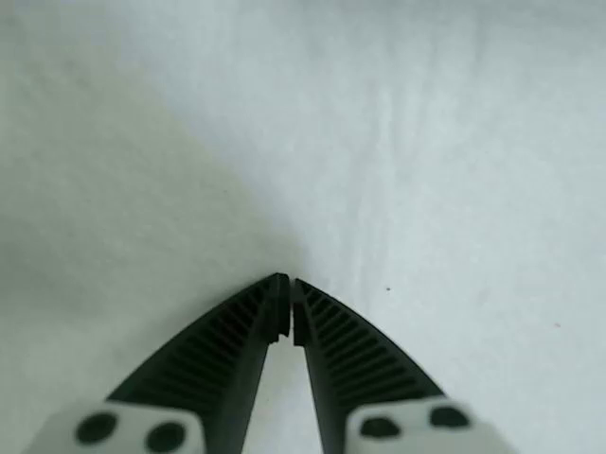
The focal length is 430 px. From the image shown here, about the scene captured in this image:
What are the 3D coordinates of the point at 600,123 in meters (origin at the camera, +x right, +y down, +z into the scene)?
(0.089, -0.028, 0.126)

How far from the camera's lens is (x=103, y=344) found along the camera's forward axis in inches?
5.15

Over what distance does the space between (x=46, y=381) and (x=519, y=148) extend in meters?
0.157

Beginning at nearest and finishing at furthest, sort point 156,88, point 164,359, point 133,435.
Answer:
1. point 133,435
2. point 164,359
3. point 156,88

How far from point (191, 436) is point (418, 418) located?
0.126 ft

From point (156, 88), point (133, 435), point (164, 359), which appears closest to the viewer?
point (133, 435)

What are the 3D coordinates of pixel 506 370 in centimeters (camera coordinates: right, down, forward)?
(7.3, 5.3, 15.2)

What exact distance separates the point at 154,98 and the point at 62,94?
0.023m

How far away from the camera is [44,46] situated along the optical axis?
0.355 feet

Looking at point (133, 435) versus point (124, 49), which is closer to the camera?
point (133, 435)

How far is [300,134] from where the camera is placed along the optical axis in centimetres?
12.0

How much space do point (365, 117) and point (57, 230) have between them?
0.091 metres

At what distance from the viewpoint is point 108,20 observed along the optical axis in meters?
0.106

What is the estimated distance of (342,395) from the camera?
0.278 ft

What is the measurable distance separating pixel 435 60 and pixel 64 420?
0.379ft

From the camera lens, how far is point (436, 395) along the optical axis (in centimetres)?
8.3

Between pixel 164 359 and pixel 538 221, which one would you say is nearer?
pixel 164 359

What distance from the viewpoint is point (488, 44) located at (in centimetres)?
11.5

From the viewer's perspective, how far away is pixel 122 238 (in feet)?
0.405

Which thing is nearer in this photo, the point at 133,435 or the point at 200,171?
the point at 133,435

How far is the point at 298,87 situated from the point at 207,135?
2.8 cm

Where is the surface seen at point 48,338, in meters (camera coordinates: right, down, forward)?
(-0.074, 0.035, 0.128)

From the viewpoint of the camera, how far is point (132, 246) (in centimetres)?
12.4
